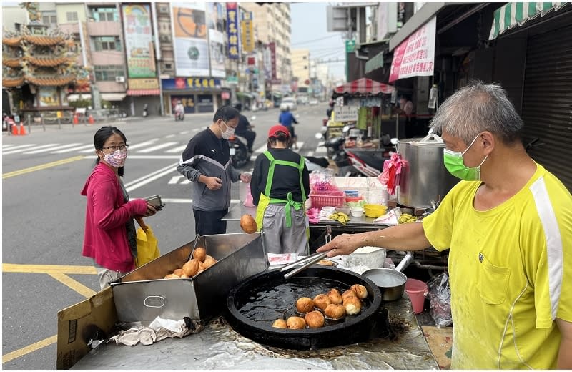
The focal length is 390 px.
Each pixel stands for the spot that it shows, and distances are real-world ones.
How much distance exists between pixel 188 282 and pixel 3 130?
101 feet

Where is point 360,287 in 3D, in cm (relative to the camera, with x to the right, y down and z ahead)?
(49, 67, 258)

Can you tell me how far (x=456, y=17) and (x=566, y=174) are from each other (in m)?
3.16

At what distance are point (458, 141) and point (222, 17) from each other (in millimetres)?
62760

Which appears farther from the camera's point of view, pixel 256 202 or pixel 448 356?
pixel 256 202

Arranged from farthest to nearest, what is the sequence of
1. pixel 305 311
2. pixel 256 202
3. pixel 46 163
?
1. pixel 46 163
2. pixel 256 202
3. pixel 305 311

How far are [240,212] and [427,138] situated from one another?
2.48m

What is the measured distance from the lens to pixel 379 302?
2.34 m

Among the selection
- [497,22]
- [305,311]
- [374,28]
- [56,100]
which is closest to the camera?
[305,311]

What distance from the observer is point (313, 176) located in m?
5.70

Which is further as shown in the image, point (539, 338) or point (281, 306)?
point (281, 306)

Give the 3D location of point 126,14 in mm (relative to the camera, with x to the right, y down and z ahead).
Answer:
(-19452, -20844, 47438)

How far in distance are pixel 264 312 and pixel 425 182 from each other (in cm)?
271

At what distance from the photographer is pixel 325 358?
204cm

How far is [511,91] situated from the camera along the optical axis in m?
5.85

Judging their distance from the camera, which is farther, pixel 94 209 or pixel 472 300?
pixel 94 209

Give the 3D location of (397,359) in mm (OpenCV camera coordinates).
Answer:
(593, 919, 2064)

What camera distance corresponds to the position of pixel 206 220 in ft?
16.0

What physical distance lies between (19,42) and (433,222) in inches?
1623

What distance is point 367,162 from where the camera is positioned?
747 cm

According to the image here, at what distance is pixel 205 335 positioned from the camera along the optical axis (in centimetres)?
225

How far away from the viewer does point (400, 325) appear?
2377mm

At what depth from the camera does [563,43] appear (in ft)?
15.3
